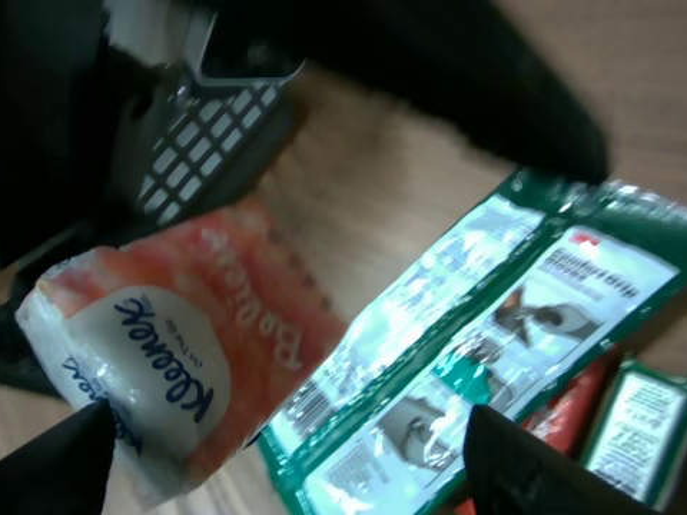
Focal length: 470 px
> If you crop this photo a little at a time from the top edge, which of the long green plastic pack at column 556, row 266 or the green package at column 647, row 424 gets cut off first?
The long green plastic pack.
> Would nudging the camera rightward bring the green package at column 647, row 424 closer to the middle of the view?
Yes.
